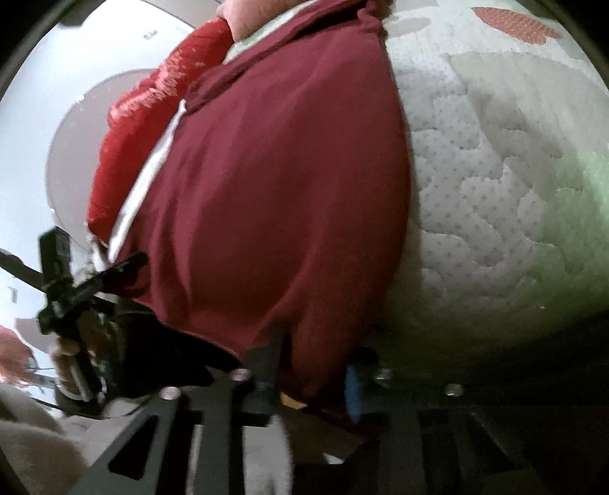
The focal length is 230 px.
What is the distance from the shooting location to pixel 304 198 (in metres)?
0.10

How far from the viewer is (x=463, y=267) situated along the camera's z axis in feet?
0.24

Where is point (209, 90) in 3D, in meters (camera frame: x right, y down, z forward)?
(-0.151, -0.279, 0.263)

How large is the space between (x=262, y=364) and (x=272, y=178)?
84 millimetres

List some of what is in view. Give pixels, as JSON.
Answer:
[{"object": "white quilted bedcover", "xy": [495, 190]}]

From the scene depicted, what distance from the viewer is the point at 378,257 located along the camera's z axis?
0.286 feet

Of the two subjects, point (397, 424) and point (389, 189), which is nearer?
point (397, 424)

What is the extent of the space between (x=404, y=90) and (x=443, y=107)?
0.02 meters

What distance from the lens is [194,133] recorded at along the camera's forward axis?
22.9 cm

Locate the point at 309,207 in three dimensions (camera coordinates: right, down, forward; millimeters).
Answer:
(1, -27, 101)

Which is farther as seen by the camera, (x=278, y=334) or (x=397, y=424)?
(x=278, y=334)

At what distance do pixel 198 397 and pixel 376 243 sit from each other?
3.39 inches

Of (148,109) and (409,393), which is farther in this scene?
(148,109)

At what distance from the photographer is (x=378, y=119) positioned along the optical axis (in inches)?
3.31

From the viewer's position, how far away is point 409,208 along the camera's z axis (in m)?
0.08

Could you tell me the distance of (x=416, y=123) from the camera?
7.6 cm

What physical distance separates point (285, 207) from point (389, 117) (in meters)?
0.06

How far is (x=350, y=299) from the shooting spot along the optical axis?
0.301ft
